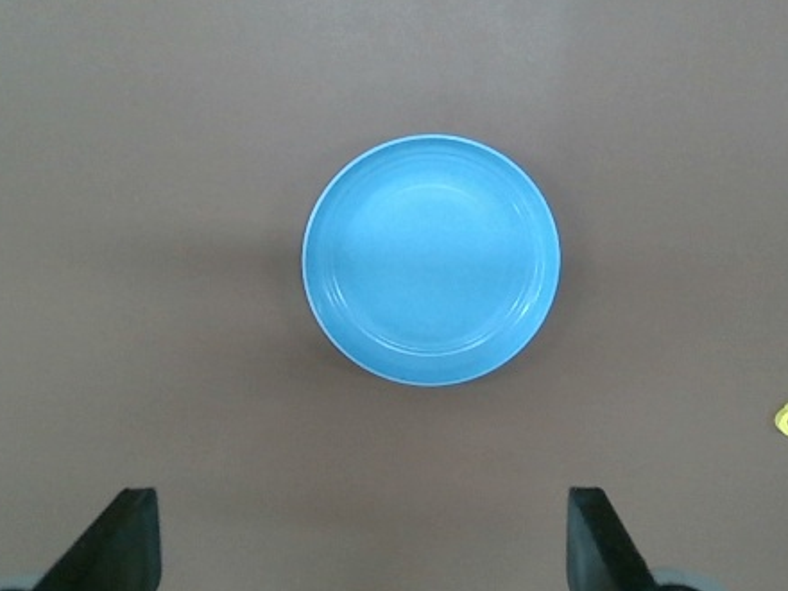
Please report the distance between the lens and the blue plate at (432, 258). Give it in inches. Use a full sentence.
The blue plate at (432, 258) sits 21.7 inches from the camera.

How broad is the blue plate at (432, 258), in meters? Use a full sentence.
Side to side, the width of the blue plate at (432, 258) is about 0.196 meters.

